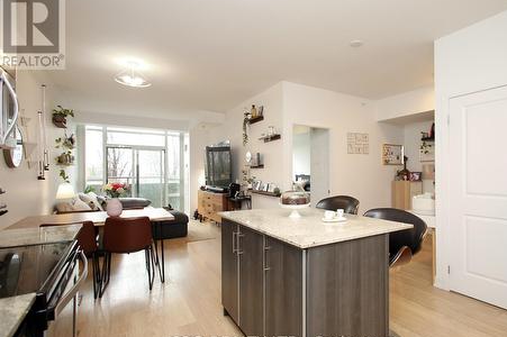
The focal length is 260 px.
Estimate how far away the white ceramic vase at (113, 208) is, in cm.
290.3
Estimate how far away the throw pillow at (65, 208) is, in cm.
410.2
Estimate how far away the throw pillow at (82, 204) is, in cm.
424.0
